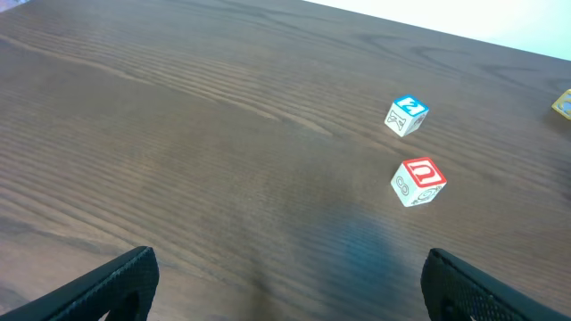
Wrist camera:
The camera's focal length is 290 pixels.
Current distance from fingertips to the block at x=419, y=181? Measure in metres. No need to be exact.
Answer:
0.19m
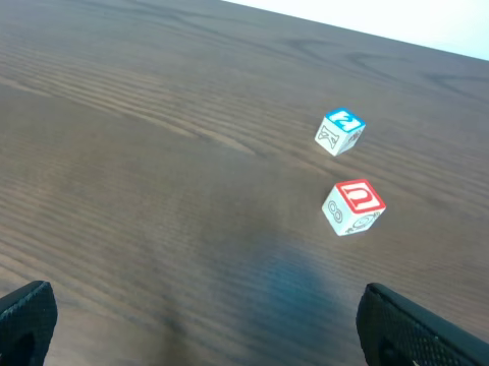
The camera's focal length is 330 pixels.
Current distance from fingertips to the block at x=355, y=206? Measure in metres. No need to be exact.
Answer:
0.19m
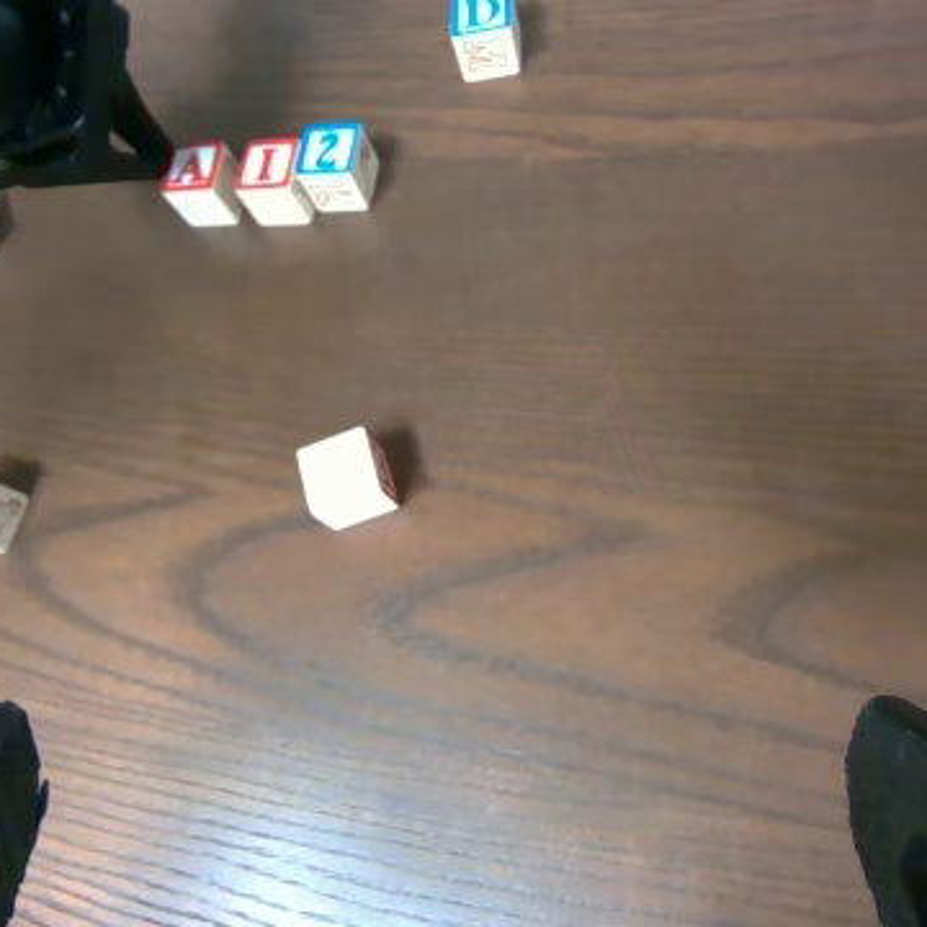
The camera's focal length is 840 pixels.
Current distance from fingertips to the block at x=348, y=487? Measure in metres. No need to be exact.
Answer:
0.25m
